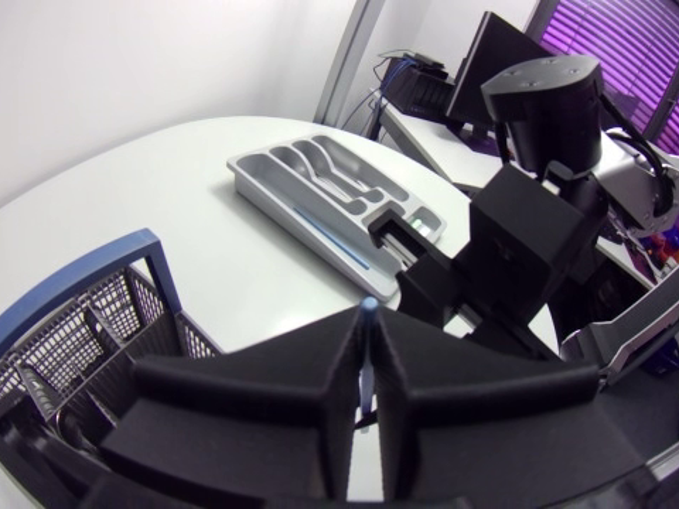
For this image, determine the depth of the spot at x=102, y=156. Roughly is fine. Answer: Estimated at 20in.
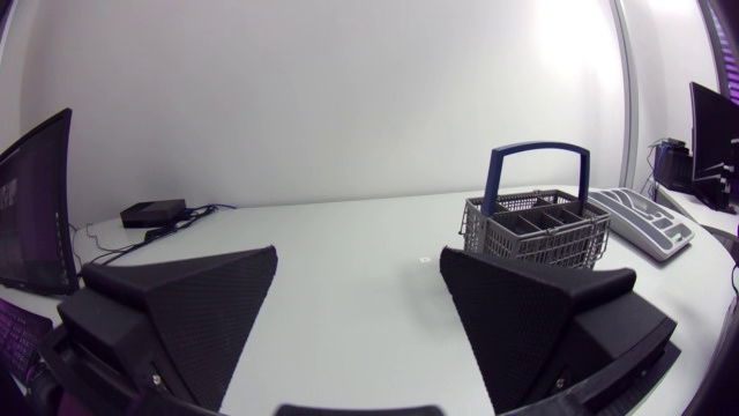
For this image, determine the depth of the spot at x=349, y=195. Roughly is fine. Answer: Estimated at 32in.
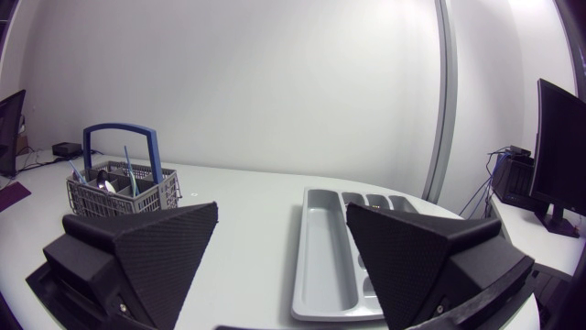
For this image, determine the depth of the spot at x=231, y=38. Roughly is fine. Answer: Estimated at 28in.
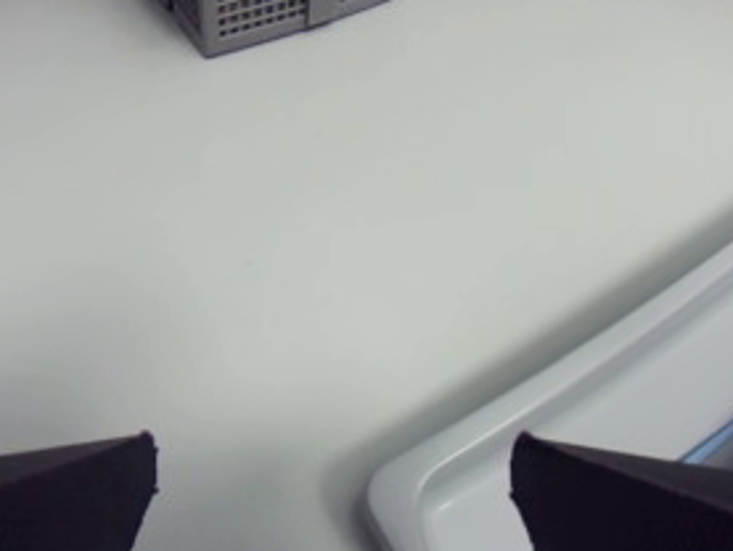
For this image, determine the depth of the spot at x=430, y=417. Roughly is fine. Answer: Estimated at 9in.
